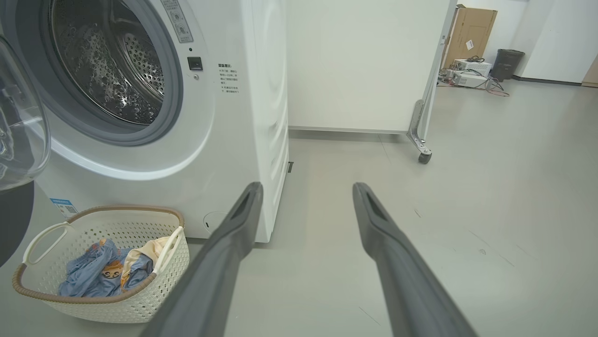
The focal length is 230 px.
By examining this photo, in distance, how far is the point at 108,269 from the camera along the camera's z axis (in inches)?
19.20

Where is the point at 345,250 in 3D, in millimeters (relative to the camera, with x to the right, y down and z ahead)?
(127, 176, 617)

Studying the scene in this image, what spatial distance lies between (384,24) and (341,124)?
402 millimetres

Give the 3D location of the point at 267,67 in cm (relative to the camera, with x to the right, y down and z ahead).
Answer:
(-6.5, -24.6, 47.4)

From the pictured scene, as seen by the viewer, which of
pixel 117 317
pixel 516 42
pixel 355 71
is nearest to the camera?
pixel 117 317

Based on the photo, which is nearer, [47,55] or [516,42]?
[47,55]

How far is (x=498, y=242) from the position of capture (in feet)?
2.079

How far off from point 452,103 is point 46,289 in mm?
2229

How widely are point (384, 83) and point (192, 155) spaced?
0.830m

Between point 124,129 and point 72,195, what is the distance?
0.807 feet

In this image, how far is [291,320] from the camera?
18.68 inches

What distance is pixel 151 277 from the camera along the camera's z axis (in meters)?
0.398

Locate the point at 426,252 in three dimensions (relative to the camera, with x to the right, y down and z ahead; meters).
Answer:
(0.344, 0.180, 0.610)

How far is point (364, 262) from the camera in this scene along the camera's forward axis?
58.6 cm

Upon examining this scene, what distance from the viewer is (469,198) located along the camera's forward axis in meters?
0.791

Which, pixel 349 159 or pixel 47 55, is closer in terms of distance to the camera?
pixel 47 55

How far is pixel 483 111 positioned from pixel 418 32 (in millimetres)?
1087

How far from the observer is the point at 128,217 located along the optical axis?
0.544 metres

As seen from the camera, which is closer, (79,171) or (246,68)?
(246,68)

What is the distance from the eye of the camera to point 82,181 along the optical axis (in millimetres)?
507

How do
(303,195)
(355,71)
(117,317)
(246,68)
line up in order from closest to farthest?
(246,68)
(117,317)
(303,195)
(355,71)

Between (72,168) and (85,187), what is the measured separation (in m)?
0.053

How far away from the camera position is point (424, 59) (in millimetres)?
887
